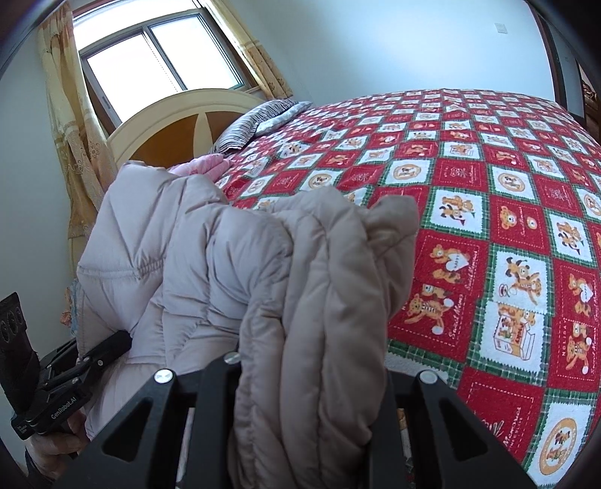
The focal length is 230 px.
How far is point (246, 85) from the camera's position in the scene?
1542 mm

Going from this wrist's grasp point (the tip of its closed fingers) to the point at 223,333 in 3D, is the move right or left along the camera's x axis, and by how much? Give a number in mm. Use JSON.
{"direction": "left", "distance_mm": 38}

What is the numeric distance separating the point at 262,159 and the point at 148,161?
784 millimetres

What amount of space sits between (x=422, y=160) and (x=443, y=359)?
0.363 metres

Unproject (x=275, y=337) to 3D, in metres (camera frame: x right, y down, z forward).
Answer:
(-0.006, 0.027, 0.075)

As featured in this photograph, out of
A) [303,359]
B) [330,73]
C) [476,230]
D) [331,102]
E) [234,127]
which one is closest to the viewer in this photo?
[303,359]

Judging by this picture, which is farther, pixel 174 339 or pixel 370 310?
pixel 174 339

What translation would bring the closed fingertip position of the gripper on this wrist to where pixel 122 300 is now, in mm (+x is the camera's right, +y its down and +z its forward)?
(-130, -3, 6)

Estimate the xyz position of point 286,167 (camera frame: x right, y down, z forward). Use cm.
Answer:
(-1.9, -24.2, 59.5)

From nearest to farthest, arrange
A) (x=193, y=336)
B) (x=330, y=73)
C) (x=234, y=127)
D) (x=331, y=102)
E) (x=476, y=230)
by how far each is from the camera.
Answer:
1. (x=193, y=336)
2. (x=476, y=230)
3. (x=234, y=127)
4. (x=330, y=73)
5. (x=331, y=102)

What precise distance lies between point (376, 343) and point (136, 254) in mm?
160

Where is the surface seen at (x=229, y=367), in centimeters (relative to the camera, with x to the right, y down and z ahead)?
(-2.2, 3.8, 7.0)

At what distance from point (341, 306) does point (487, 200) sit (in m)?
0.328

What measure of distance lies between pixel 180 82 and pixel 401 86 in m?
1.810

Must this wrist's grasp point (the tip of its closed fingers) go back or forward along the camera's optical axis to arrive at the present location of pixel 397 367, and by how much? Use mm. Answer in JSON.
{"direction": "forward", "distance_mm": 41}

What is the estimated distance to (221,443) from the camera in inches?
1.58

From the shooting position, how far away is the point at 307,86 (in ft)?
6.313

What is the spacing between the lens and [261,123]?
1.185m

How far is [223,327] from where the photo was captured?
0.114 meters

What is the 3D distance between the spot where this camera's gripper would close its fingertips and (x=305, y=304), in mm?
59

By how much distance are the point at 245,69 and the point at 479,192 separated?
201.9cm

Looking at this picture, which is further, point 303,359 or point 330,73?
point 330,73

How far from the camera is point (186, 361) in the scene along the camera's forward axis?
10.3cm

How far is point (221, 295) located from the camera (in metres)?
0.114

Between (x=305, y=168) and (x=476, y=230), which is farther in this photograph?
(x=305, y=168)

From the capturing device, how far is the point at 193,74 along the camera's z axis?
4.025 feet

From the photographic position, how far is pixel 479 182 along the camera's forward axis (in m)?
0.261
